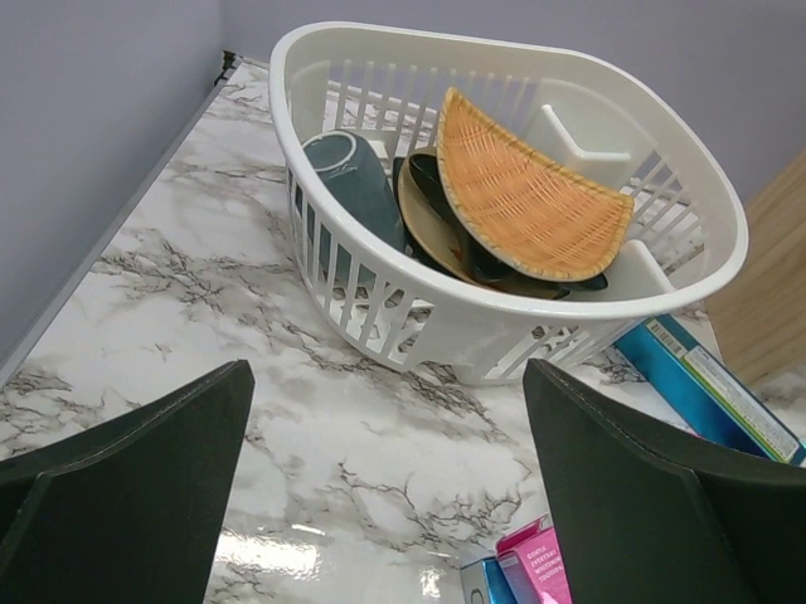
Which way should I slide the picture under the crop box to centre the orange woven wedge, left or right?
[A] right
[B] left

[B]

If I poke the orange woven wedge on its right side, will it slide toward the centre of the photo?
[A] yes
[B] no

[A]

